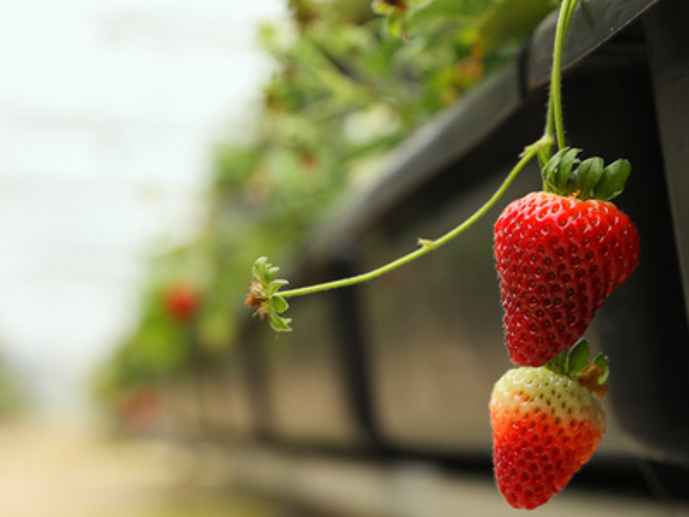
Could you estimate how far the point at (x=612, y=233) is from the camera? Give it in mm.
334
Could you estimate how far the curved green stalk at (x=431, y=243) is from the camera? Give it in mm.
340
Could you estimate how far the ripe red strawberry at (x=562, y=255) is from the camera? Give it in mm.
333
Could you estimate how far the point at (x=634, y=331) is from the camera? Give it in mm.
442
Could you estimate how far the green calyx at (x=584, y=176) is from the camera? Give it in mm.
338
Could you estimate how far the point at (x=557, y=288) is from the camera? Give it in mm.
333
